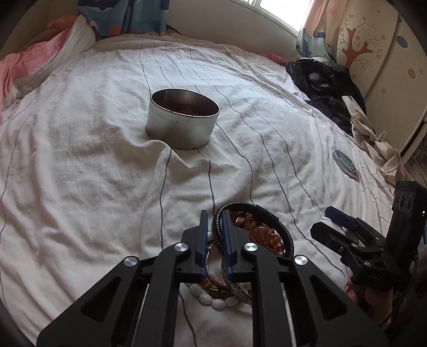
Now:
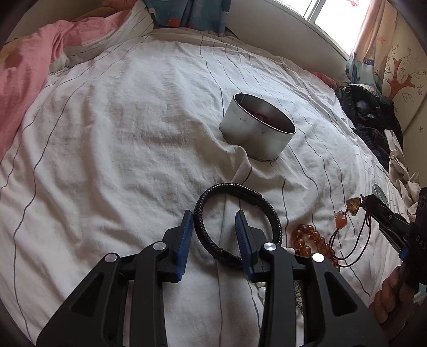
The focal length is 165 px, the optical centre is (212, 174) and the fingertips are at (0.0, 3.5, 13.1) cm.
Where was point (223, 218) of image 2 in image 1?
[143, 210]
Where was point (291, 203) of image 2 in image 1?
[219, 185]
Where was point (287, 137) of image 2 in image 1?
[205, 120]
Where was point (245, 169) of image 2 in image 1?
[163, 161]
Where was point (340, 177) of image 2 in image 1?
[286, 150]
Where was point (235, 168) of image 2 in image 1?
[153, 162]
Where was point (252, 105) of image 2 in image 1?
[176, 98]
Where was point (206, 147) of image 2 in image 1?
[123, 148]
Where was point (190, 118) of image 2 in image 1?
[109, 125]
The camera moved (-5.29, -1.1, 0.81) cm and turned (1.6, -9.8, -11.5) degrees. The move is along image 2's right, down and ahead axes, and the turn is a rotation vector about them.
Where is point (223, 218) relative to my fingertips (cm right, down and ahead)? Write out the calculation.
In image 1: (143, 210)
Lens distortion: too large to triangulate
Depth by eye ≈ 13.0 cm
Right of the camera = (x − centre x) × depth ÷ focal length = (223 − 212) × 13.0 ÷ 165 = 0.9 cm
Down from the camera = (y − centre y) × depth ÷ focal length = (218 − 174) × 13.0 ÷ 165 = 3.5 cm
Offset = (right, down, depth) − fingertips = (0.9, 3.5, 13.0) − (0.0, 3.5, 13.1) = (0.9, 0.0, -0.1) cm
If I closed now, would that point be between the fingertips? yes
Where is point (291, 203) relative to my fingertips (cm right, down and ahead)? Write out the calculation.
In image 1: (219, 185)
Lens distortion: too large to triangulate
Depth by eye ≈ 16.5 cm
Right of the camera ≈ 8.7 cm
Down from the camera ≈ 3.2 cm
Offset = (right, down, depth) − fingertips = (8.7, 3.2, 16.5) − (0.0, 3.5, 13.1) = (8.7, -0.3, 3.4) cm
If I closed now, would that point be between the fingertips? no
